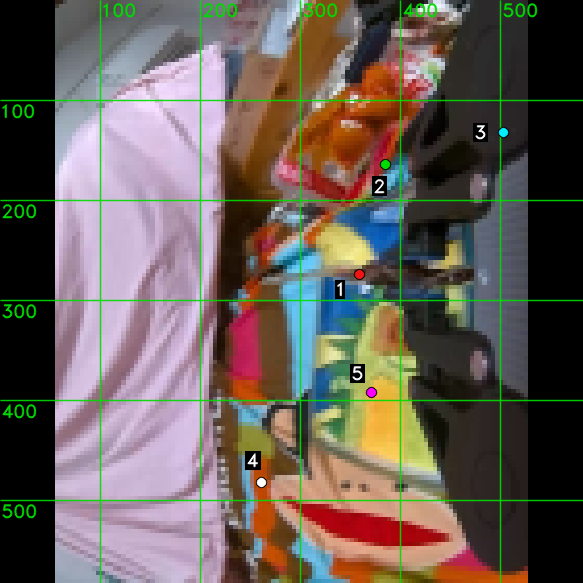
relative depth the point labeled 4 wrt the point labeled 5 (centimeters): 7.6
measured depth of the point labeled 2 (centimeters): 37.3
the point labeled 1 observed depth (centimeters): 14.9
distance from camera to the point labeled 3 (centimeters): 4.2
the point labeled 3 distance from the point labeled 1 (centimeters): 10.9
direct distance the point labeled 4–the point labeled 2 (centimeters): 55.8
